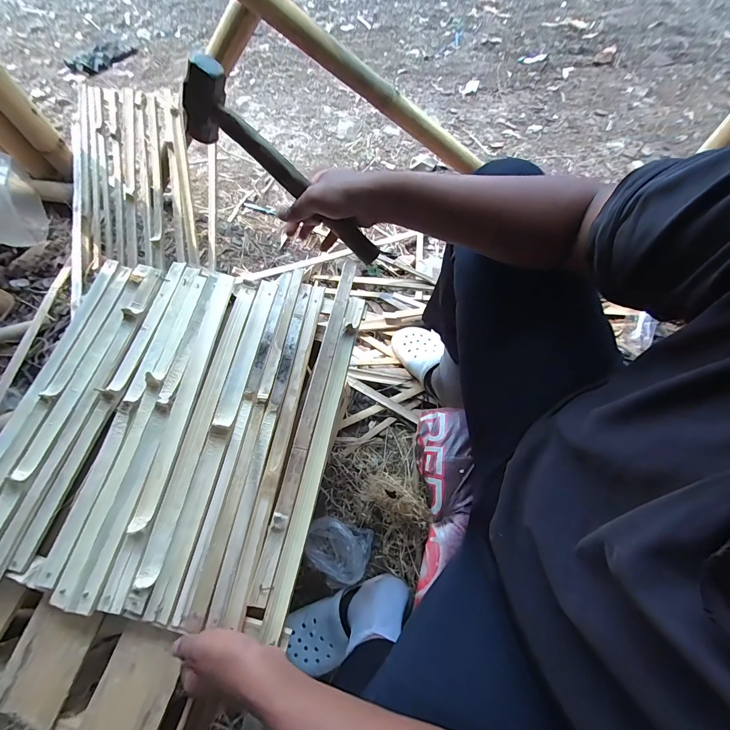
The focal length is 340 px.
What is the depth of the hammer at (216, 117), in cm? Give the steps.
Edge pixels: (190, 56), (368, 264)
True size across the line of sight ≈ 33.0 cm
Size in the image = √((368 - 190)² + (264 - 56)²) = 274 px
Distance = focal length · true size / size in the image = 340 · 33.0 / 274 = 40.9 cm
